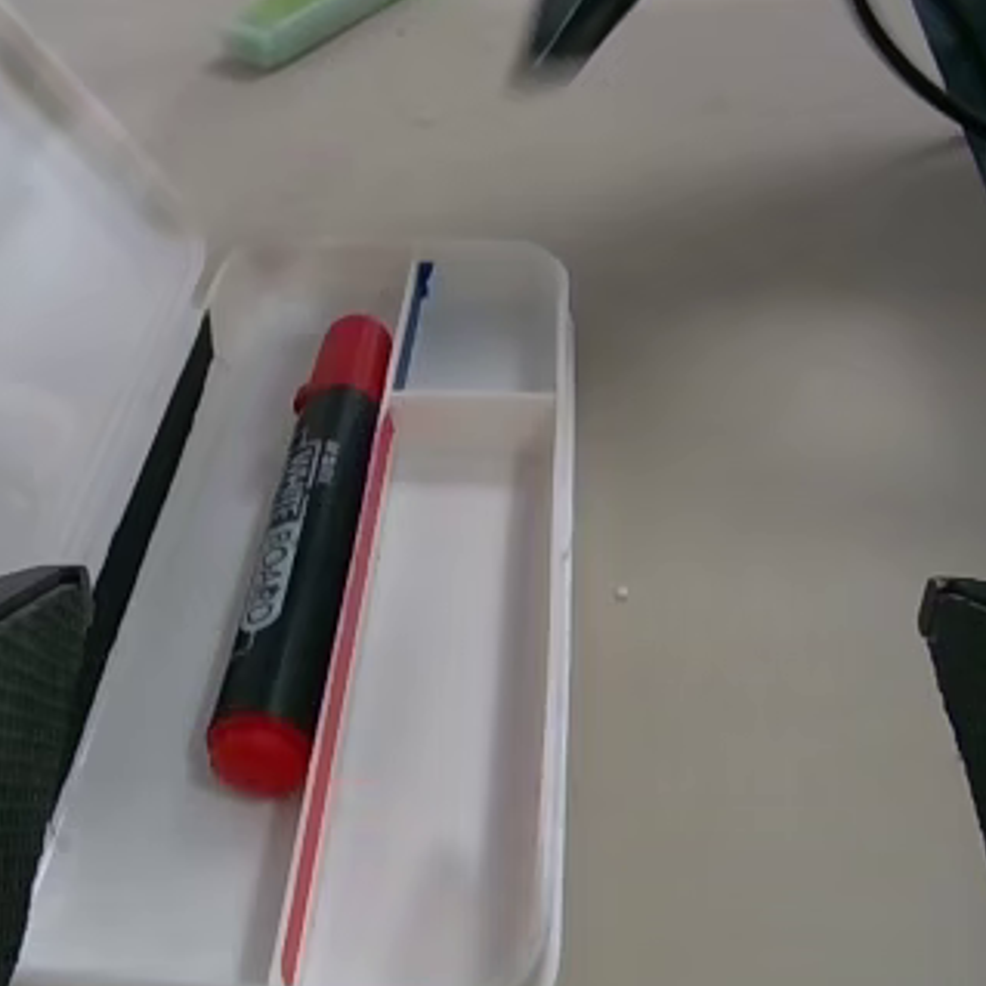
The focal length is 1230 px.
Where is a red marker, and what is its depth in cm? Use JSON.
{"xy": [292, 601], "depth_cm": 20.8}
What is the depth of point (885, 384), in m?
0.267
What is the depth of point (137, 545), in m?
0.225
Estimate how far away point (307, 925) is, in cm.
17.5
